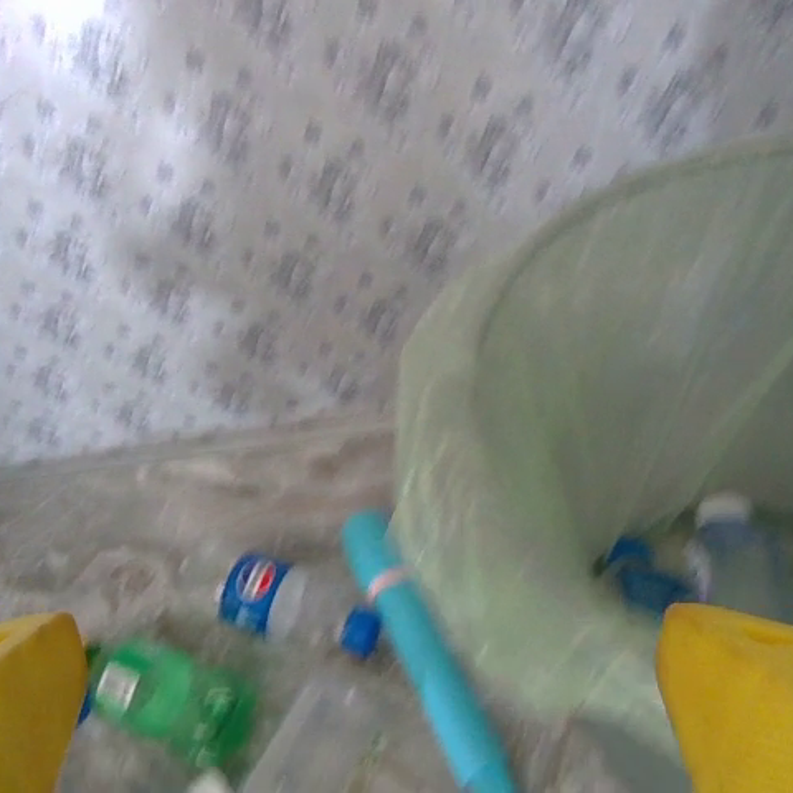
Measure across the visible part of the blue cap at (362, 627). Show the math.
Physical size ≈ 3.3 cm
Endpoints: (354, 654), (369, 608)
Size in the image = √((369 − 354)² + (654 − 608)²) = 48 px
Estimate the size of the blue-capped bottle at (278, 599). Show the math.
Physical size ≈ 11.9 cm
Endpoints: (220, 587), (378, 621)
Size in the image = √((378 − 220)² + (621 − 587)²) = 162 px
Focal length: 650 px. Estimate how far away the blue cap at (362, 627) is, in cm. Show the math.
Depth = focal length × physical size / size in the image = 650 × 3.3 / 48 = 44.7 cm
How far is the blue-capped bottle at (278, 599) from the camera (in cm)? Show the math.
Depth = focal length × physical size / size in the image = 650 × 11.9 / 162 = 47.7 cm
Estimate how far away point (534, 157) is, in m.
0.445
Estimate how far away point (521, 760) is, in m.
0.395
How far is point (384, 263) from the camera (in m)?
0.518
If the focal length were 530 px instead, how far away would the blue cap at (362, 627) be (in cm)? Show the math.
Depth = focal length × physical size / size in the image = 530 × 3.3 / 48 = 36.4 cm
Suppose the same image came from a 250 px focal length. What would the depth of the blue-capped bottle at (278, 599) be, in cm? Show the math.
Depth = focal length × physical size / size in the image = 250 × 11.9 / 162 = 18.4 cm
